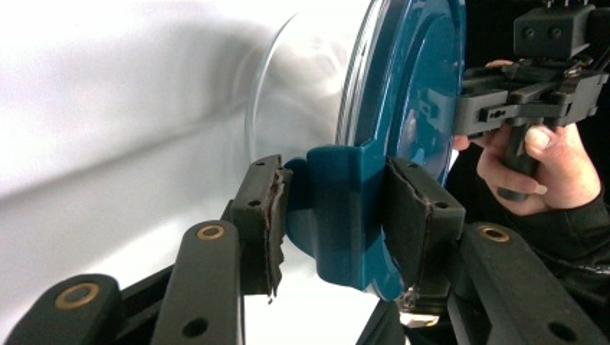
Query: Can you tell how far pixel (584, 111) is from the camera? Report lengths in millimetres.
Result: 215 millimetres
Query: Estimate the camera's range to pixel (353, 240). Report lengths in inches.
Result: 3.8 inches
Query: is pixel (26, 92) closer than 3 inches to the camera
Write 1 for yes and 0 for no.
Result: 0
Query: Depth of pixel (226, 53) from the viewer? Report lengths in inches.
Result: 7.0 inches
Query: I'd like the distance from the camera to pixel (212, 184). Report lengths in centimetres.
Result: 15.6 centimetres
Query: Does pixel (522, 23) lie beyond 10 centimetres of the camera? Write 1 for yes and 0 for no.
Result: 1
